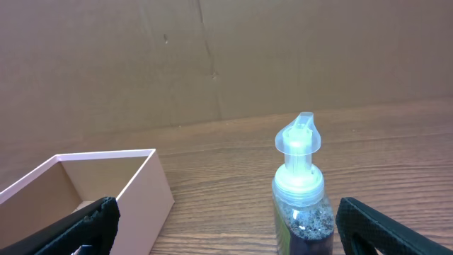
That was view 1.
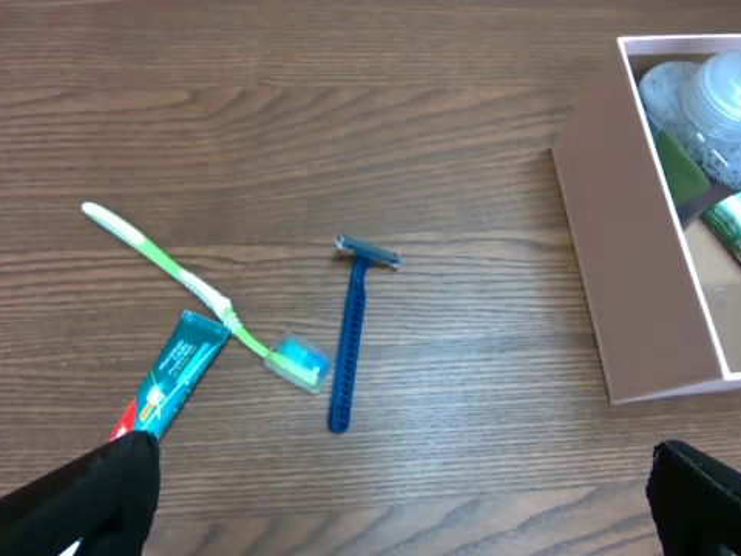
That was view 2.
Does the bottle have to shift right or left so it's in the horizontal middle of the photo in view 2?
Left.
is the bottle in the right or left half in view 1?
Right.
